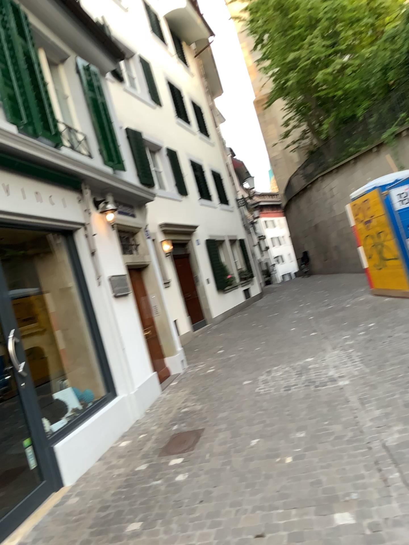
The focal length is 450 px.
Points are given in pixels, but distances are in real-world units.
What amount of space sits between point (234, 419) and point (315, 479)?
1568 millimetres

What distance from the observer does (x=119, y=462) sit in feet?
13.5

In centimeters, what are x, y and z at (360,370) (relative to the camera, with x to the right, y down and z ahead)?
(168, 108, 492)

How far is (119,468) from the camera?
156 inches

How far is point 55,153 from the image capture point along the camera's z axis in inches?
185

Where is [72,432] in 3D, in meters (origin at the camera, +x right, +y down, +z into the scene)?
(-1.25, 1.51, 4.26)

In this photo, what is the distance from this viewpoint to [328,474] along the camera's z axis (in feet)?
9.61

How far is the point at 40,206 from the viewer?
455 centimetres

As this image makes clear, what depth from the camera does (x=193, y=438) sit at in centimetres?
421

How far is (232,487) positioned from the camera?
10.2 ft

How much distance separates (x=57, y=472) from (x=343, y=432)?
7.82 ft

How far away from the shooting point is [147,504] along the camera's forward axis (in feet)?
10.4

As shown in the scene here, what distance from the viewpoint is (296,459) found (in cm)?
325

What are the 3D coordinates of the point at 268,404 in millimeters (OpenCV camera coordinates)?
(640, 1354, 4598)
